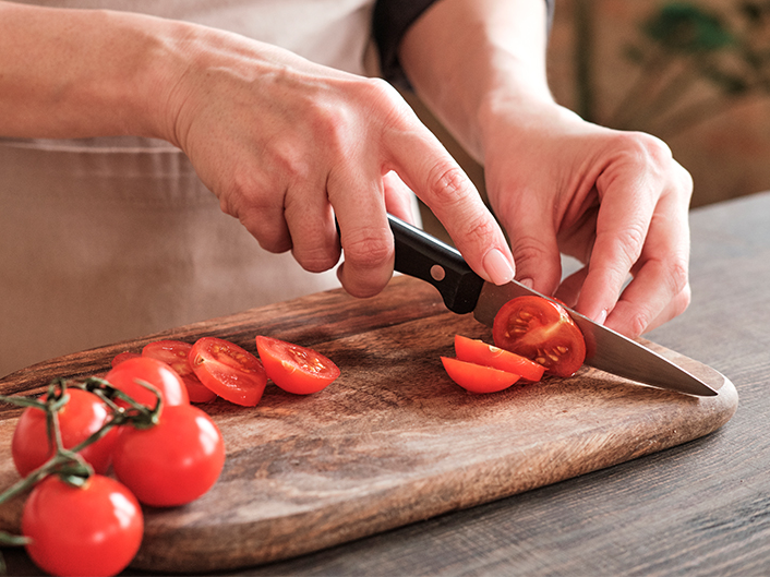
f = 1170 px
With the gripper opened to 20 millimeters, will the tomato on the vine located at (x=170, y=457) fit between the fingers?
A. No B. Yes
A
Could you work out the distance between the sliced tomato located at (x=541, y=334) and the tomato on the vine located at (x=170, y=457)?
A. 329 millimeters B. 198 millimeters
B
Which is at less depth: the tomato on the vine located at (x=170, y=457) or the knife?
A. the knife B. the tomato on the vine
B
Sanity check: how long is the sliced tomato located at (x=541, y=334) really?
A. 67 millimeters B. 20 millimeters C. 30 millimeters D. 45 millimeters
D
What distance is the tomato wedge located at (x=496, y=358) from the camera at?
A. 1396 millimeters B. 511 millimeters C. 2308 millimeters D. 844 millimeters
B
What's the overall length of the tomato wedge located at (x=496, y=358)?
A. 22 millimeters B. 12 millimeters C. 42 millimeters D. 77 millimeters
C
